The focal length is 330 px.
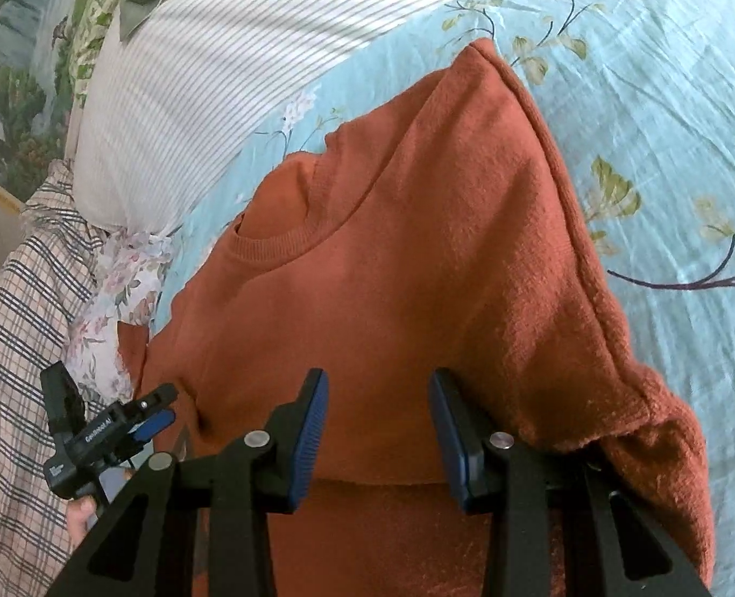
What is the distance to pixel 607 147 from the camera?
0.342ft

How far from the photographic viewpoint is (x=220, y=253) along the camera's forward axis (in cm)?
33.3

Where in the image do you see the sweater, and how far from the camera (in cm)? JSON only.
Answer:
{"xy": [408, 288], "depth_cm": 15.2}

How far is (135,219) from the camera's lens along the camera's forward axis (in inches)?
24.67

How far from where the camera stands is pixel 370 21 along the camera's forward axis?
0.29m

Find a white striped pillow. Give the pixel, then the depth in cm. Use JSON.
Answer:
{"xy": [193, 88], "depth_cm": 36.5}

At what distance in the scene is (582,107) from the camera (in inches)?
4.57

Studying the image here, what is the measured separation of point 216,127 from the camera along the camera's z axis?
432 mm

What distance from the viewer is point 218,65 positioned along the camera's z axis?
33.8 centimetres

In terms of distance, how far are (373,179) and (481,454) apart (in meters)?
0.19

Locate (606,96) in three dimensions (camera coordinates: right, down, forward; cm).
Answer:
(11.5, -9.7, 10.6)

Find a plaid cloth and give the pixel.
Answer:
[20, 340]

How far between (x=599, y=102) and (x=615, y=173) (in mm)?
45

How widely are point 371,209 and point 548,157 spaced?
4.70 inches

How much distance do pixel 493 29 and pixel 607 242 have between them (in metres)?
0.21

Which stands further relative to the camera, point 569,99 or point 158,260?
point 158,260

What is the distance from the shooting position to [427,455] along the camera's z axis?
114 mm

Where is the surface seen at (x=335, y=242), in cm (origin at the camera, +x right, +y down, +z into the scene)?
(-2.2, -3.9, 22.7)

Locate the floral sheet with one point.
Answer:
(704, 181)

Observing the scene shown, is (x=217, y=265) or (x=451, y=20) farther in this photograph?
(x=217, y=265)

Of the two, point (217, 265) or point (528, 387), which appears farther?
point (217, 265)
